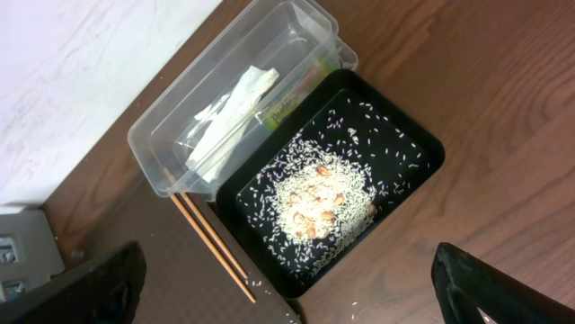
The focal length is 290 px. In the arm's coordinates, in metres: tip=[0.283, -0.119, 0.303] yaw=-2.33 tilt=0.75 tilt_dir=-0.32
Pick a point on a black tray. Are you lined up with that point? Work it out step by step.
Black tray: at (400, 138)
Where the gripper would land, going straight down: (373, 240)
Error right in the image ≈ 0.042 m
Error up in the image ≈ 0.131 m
Image right, in the arm's axes = (cos(yaw), sin(yaw)) = (cos(-2.33), sin(-2.33)) = (-0.688, -0.725)
Image up, in the arm's axes = (-sin(yaw), cos(yaw)) = (0.725, -0.688)
Move = error right × image right + error up × image up = 0.042 × (-0.688, -0.725) + 0.131 × (0.725, -0.688) = (0.066, -0.121) m
New position = tip + move = (0.283, -0.119) + (0.066, -0.121) = (0.349, -0.240) m
Length of the move = √(0.066² + (-0.121)²) = 0.138 m
Lined up (within 0.02 m)? 0.138 ≥ 0.02, so no
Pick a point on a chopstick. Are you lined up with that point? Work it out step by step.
Chopstick: at (212, 247)
Where the gripper would land, going straight down: (373, 240)
Error right in the image ≈ -0.241 m
Error up in the image ≈ -0.016 m
Image right, in the arm's axes = (cos(yaw), sin(yaw)) = (cos(-2.33), sin(-2.33)) = (-0.688, -0.725)
Image up, in the arm's axes = (-sin(yaw), cos(yaw)) = (0.725, -0.688)
Move = error right × image right + error up × image up = -0.241 × (-0.688, -0.725) + (-0.016) × (0.725, -0.688) = (0.154, 0.186) m
New position = tip + move = (0.283, -0.119) + (0.154, 0.186) = (0.437, 0.067) m
Length of the move = √(0.154² + 0.186²) = 0.241 m
Lined up (within 0.02 m)? 0.241 ≥ 0.02, so no
